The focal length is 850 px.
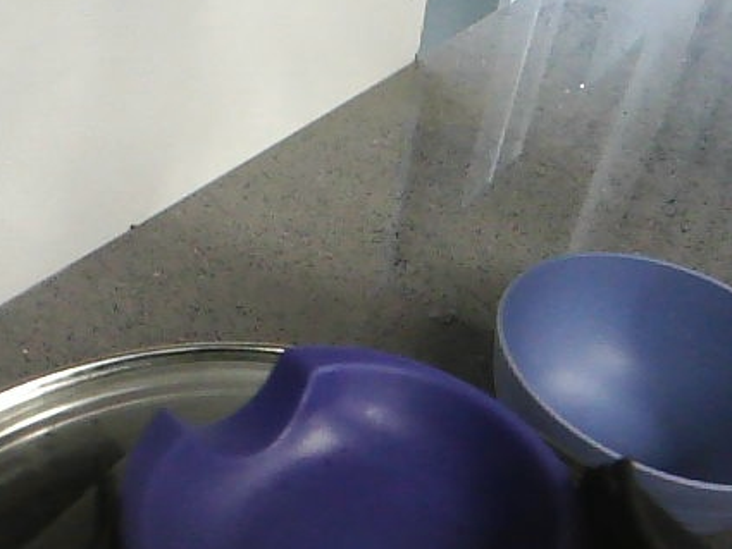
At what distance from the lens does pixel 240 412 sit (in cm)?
12.6

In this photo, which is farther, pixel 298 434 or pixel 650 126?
pixel 650 126

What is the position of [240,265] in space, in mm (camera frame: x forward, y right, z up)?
(482, -71, 5)

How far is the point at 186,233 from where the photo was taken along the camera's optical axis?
0.500m

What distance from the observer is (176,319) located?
439 millimetres

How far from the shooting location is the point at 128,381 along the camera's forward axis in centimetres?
19.2

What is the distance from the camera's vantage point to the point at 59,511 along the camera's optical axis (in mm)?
179

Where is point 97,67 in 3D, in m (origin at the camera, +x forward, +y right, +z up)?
(0.423, -0.132, 0.102)

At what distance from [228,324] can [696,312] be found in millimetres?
236

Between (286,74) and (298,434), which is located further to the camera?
(286,74)

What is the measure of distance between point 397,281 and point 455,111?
0.783 ft

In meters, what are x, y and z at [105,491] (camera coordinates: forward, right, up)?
(0.099, -0.030, -0.025)

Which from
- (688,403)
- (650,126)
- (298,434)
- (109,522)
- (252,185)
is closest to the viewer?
(109,522)

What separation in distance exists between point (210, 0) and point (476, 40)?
387 mm

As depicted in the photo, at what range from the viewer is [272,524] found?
0.367 feet

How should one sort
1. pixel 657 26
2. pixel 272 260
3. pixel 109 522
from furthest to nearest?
pixel 657 26
pixel 272 260
pixel 109 522

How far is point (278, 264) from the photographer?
1.603ft

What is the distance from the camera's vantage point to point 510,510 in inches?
4.57

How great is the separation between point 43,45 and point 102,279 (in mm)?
126

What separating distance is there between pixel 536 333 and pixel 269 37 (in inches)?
10.47

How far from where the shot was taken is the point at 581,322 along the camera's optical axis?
42.4cm

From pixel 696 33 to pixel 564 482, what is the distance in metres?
0.893
